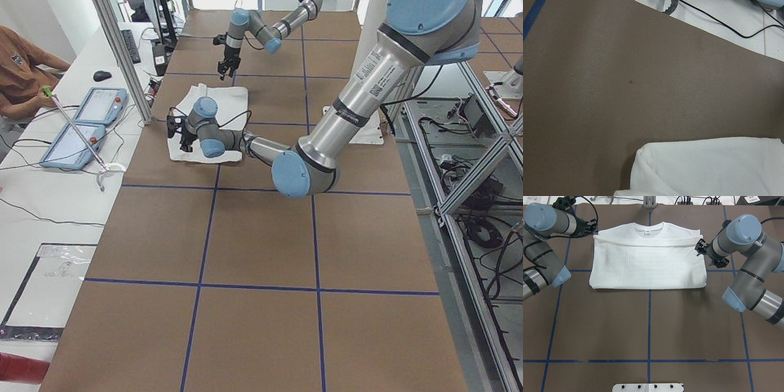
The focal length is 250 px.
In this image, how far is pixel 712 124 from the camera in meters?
0.297

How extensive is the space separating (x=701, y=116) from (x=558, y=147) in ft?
0.515

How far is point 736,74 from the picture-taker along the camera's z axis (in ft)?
1.122

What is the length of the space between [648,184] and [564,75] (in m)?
0.133

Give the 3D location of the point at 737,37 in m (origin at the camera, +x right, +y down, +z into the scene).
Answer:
(0.178, -0.129, 0.534)

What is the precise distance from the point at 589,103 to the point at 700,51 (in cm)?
16.3

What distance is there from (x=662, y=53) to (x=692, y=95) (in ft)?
0.207

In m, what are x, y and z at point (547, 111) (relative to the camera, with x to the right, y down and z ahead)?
(-0.098, 0.012, 0.236)

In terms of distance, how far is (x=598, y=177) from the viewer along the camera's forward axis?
0.230m

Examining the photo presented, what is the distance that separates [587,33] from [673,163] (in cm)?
16.9

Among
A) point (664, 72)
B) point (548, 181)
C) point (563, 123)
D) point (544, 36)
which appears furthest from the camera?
point (664, 72)

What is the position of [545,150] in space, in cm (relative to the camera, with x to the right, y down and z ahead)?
(-9.4, 4.6, 22.3)

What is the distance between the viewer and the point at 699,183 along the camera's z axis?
0.863ft

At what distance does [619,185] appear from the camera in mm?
235

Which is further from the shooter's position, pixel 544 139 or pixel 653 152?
pixel 653 152

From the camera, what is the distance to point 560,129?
0.234 m

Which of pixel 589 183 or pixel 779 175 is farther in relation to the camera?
pixel 779 175

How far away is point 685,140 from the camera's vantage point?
277mm

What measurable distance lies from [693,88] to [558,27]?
167 mm

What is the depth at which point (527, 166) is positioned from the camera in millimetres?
214

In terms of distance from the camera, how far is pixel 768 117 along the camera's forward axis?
333mm

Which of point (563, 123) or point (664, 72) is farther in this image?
point (664, 72)

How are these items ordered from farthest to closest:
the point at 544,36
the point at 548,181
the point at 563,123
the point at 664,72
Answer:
1. the point at 664,72
2. the point at 544,36
3. the point at 563,123
4. the point at 548,181
